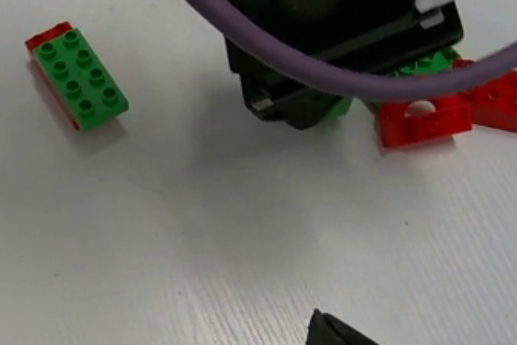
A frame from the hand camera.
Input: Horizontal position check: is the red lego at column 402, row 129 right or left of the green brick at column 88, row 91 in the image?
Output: right
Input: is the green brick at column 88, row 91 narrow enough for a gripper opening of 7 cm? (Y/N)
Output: Y
